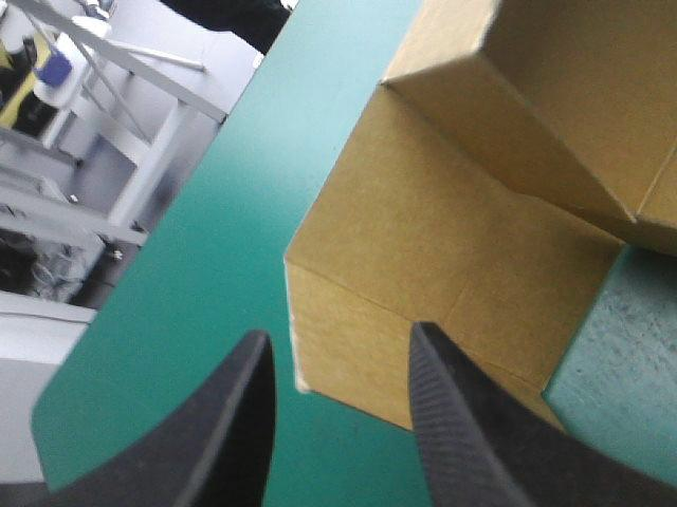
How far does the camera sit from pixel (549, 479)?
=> around 0.062 m
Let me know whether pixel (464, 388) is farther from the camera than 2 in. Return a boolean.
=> true
